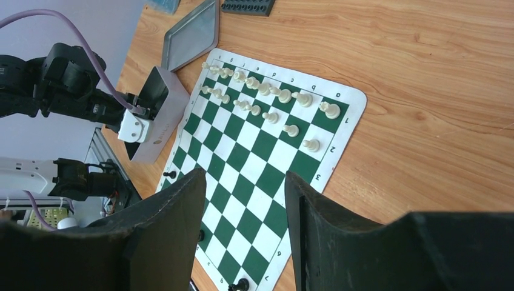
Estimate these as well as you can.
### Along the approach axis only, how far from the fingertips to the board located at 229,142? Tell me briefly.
19.3 cm more.

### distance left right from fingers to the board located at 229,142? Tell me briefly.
Probably 3.6 cm to the left.

